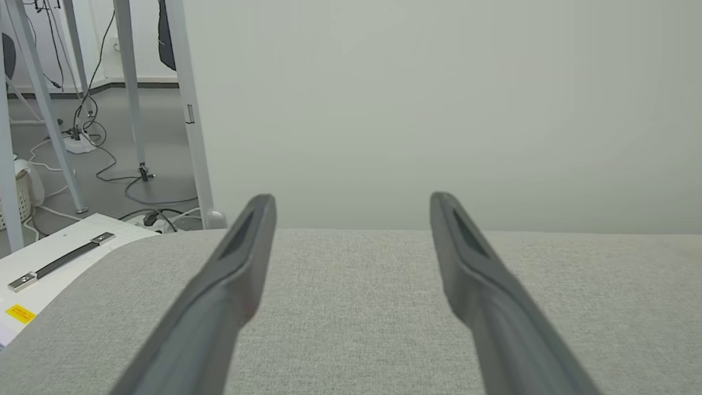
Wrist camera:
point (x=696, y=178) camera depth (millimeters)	602
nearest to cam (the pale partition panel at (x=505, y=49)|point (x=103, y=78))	pale partition panel at (x=505, y=49)
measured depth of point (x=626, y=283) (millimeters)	368
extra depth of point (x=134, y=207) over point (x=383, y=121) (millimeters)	549
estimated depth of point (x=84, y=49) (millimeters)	2189
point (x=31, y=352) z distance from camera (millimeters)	299
